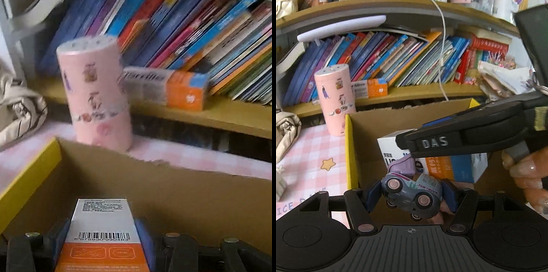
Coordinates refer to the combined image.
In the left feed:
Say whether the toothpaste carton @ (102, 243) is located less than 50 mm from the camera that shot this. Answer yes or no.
no
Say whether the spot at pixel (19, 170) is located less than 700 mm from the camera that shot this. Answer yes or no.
yes
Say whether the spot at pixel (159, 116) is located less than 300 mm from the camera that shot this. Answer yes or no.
no
